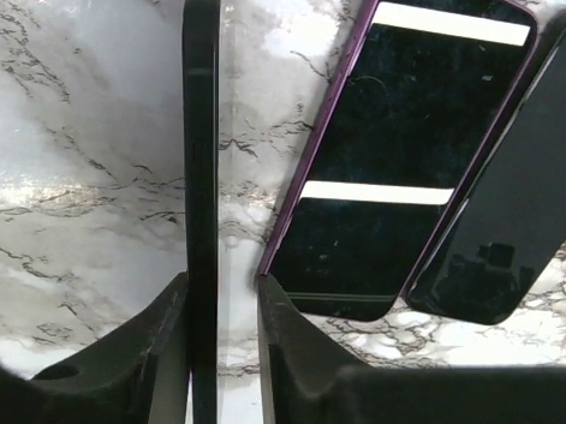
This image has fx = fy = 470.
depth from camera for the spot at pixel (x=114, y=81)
The spot at pixel (x=114, y=81) sits about 16 cm away.
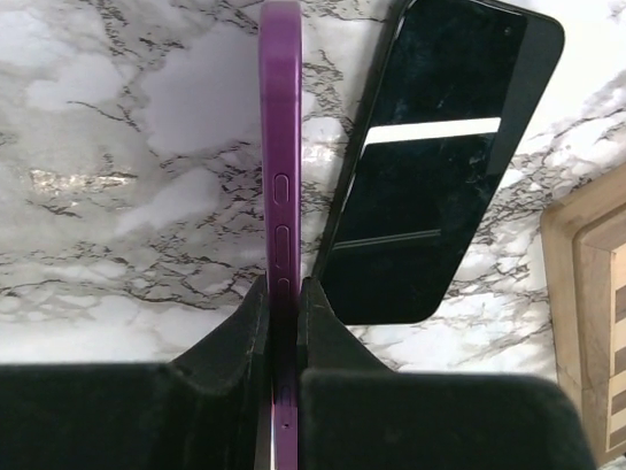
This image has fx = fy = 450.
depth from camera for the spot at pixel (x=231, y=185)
The spot at pixel (x=231, y=185) sits about 17 cm away.
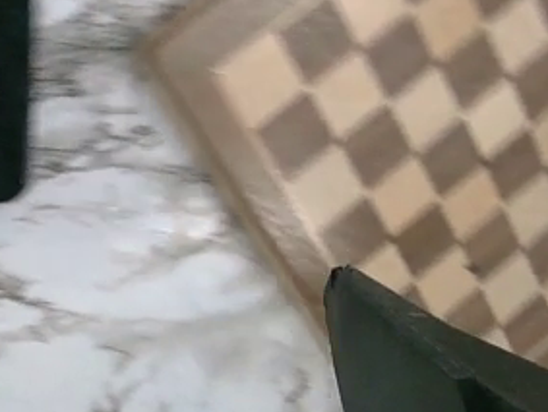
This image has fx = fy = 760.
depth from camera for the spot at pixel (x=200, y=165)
The spot at pixel (x=200, y=165) sits about 35 cm away.
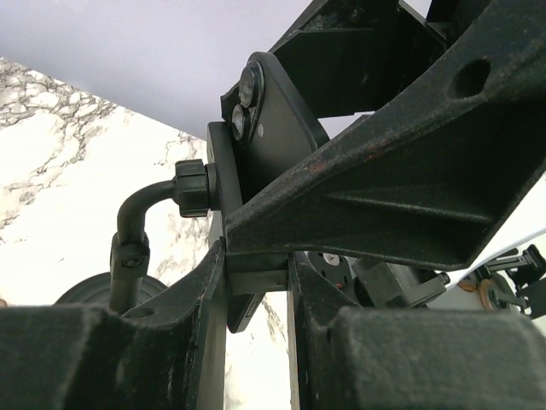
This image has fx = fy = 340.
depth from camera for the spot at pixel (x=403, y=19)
The spot at pixel (x=403, y=19) sits about 14 cm away.
